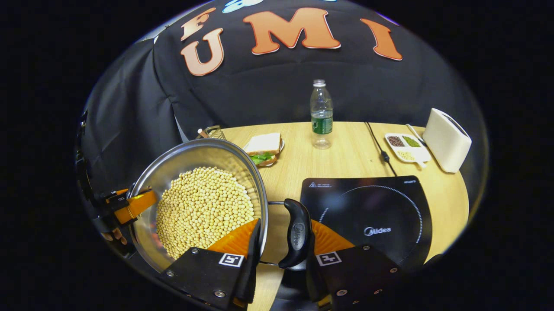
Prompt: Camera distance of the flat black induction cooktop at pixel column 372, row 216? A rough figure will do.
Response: 18 centimeters.

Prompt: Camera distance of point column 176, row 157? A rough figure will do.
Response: 21 centimeters.

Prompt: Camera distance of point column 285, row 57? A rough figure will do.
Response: 43 centimeters.

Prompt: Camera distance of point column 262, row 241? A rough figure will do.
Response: 10 centimeters.

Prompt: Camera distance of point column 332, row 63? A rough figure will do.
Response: 40 centimeters.

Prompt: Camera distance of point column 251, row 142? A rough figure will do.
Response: 46 centimeters.

